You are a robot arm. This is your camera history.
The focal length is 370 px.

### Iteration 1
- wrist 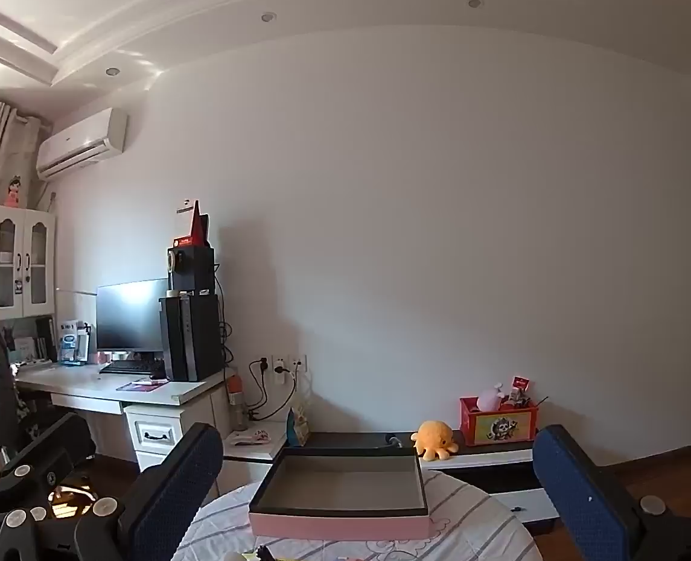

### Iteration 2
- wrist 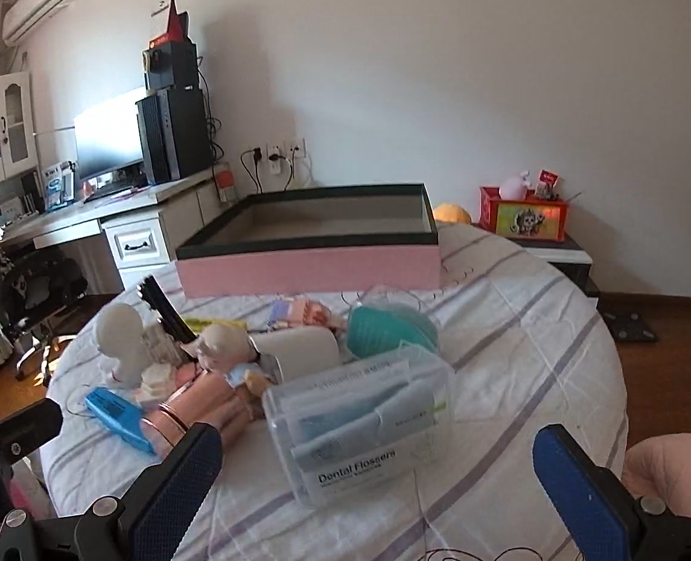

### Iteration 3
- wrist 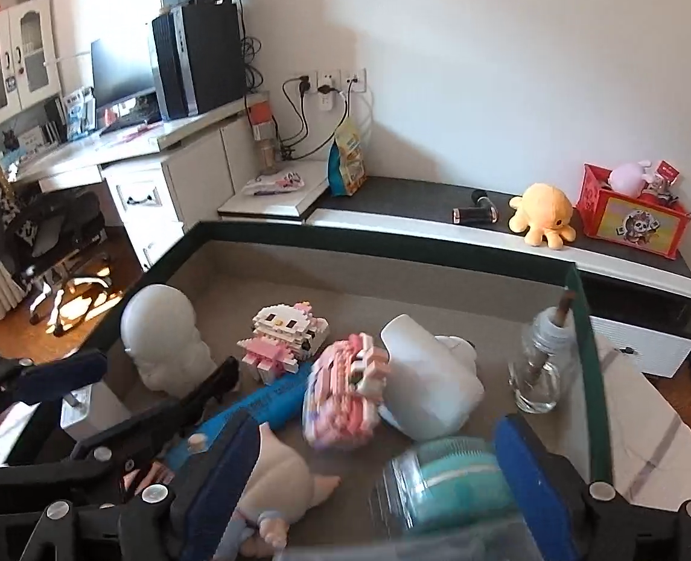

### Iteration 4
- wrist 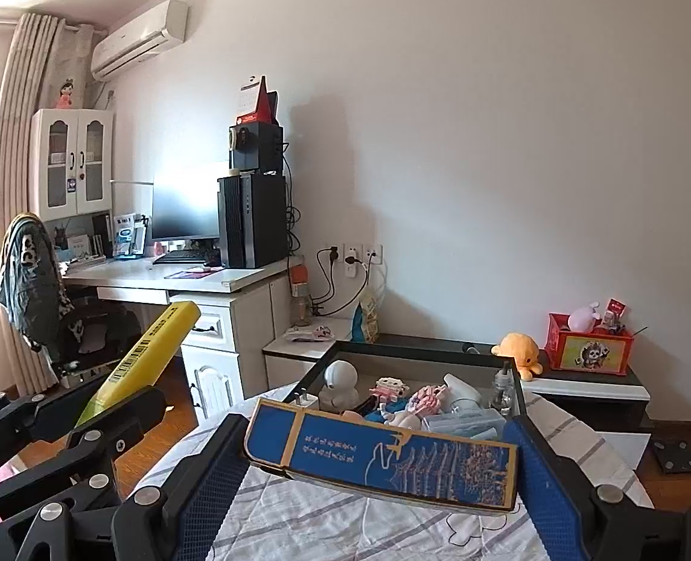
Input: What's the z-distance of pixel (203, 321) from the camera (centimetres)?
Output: The image puts pixel (203, 321) at a depth of 129 centimetres.
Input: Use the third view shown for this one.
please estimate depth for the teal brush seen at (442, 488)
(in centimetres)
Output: The distance from the camera to the teal brush seen at (442, 488) is 11 centimetres.
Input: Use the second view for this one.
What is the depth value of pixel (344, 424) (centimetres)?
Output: The range from the camera to pixel (344, 424) is 16 centimetres.
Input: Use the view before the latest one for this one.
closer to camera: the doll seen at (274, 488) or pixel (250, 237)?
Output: Of pixel (250, 237) and the doll seen at (274, 488), the one nearer the lens is the doll seen at (274, 488).
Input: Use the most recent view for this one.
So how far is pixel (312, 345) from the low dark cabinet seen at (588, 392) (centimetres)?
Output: The segment joining pixel (312, 345) and the low dark cabinet seen at (588, 392) has a length of 103 centimetres.
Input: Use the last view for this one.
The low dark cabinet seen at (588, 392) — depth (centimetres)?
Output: The low dark cabinet seen at (588, 392) is at a depth of 104 centimetres.
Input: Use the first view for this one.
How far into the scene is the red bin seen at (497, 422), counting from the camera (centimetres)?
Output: The camera sees the red bin seen at (497, 422) at a depth of 142 centimetres.
